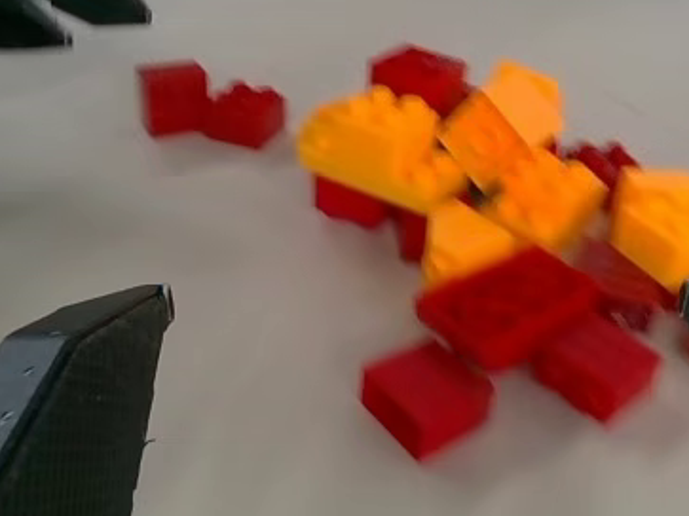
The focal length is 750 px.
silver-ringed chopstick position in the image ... no silver-ringed chopstick visible
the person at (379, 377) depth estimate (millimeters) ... not in view
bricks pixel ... (521, 219)
